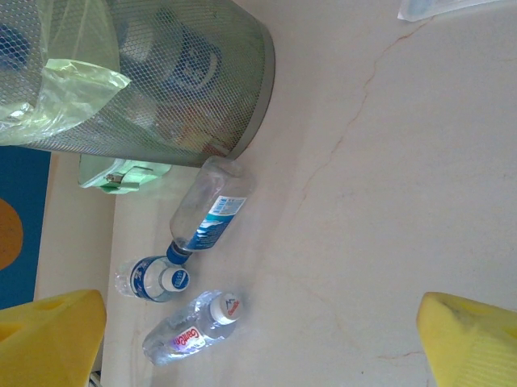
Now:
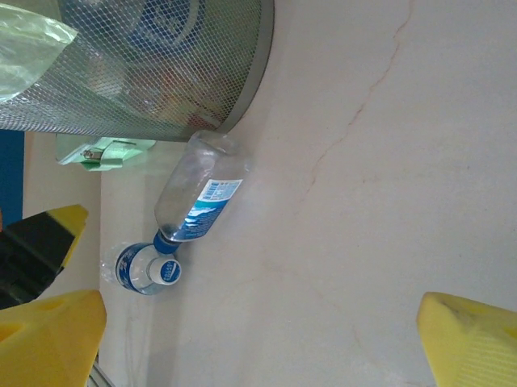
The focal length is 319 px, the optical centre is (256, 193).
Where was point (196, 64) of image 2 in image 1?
[213, 104]
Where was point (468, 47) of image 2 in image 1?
[414, 96]
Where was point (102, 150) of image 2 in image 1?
[123, 174]
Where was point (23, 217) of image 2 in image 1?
[41, 235]
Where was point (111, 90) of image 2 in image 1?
[146, 122]
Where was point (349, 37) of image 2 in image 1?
[332, 86]
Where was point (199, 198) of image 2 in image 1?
[210, 212]
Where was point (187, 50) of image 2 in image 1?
[206, 93]
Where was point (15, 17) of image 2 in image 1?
[92, 70]
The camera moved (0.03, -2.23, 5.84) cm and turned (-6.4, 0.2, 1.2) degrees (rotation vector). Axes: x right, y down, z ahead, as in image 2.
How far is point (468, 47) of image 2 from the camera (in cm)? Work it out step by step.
Same point in image 1: (414, 96)
Lens distortion: small
Corrected for the turn = (414, 96) rotated by (6.4, -0.2, -1.2) degrees = (417, 52)
Shift in x = 417 - 468 = -51 px
Pixels from centre = 417 - 256 = 161 px
Depth = (focal length * move right - pixels from centre * move ahead) / shift = (319 * 0.03 - 161 * 5.84) / (-51) = (9.57 - 940.24) / (-51) = -930.67 / (-51) = 18.2 cm
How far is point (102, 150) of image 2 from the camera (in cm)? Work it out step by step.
Same point in image 1: (123, 174)
Lens distortion: small
Corrected for the turn = (123, 174) rotated by (6.4, -0.2, -1.2) degrees = (119, 141)
Shift in x = 119 - 102 = 17 px
Pixels from centre = 119 - 256 = -137 px
Depth = (focal length * move right - pixels from centre * move ahead) / shift = (319 * 0.03 - (-137) * 5.84) / 17 = (9.57 - (-800.08)) / 17 = 809.65 / 17 = 47.6 cm
